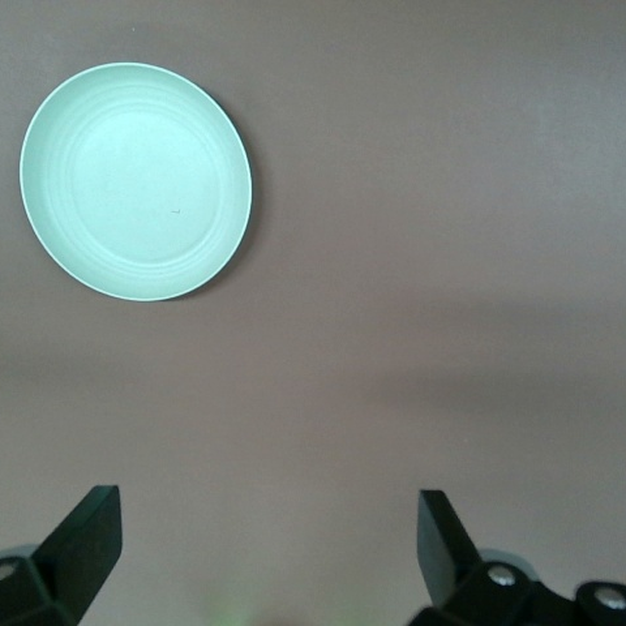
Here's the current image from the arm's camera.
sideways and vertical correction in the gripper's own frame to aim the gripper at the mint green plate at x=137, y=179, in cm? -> Move the gripper 15.8 centimetres left and 15.6 centimetres up.
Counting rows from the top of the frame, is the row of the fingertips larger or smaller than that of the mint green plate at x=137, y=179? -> The row number is larger for the fingertips.
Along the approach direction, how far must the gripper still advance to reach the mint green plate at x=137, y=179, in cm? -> Close to 37.0 centimetres.
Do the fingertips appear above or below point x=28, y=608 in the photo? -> In the photo, the fingertips are above point x=28, y=608.
